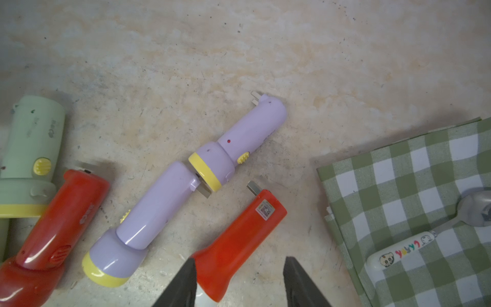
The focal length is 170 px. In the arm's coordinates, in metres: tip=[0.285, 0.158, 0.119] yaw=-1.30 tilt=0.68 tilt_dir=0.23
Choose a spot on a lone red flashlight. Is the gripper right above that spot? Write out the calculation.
Lone red flashlight: at (239, 239)
Where the gripper would land: (240, 236)
Offset right in the picture ~ -0.002 m
Offset up in the picture ~ -0.003 m
Picture right, in the arm's axes = (cos(yaw), sin(yaw)) = (cos(-1.30), sin(-1.30)) = (0.267, -0.964)
Picture up, in the arm's axes = (-sin(yaw), cos(yaw)) = (0.964, 0.267)
Move = offset right * picture right + offset up * picture up = -0.002 * (0.267, -0.964) + (-0.003) * (0.964, 0.267) = (-0.003, 0.001) m
Target = tip + move = (0.285, 0.158) + (-0.003, 0.001) = (0.282, 0.159) m
Distance to move = sqrt((-0.003)**2 + 0.001**2) = 0.003 m
Lined up (within 0.02 m)? 0.003 < 0.02, so yes
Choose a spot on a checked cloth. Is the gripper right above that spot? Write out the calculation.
Checked cloth: at (411, 172)
Where the gripper would land: (240, 236)
Offset right in the picture ~ 0.192 m
Offset up in the picture ~ 0.064 m
Picture right, in the arm's axes = (cos(yaw), sin(yaw)) = (cos(-1.30), sin(-1.30)) = (0.267, -0.964)
Picture up, in the arm's axes = (-sin(yaw), cos(yaw)) = (0.964, 0.267)
Move = offset right * picture right + offset up * picture up = 0.192 * (0.267, -0.964) + 0.064 * (0.964, 0.267) = (0.113, -0.168) m
Target = tip + move = (0.285, 0.158) + (0.113, -0.168) = (0.398, -0.010) m
Distance to move = sqrt(0.113**2 + (-0.168)**2) = 0.202 m
Lined up (within 0.02 m)? 0.202 >= 0.02, so no
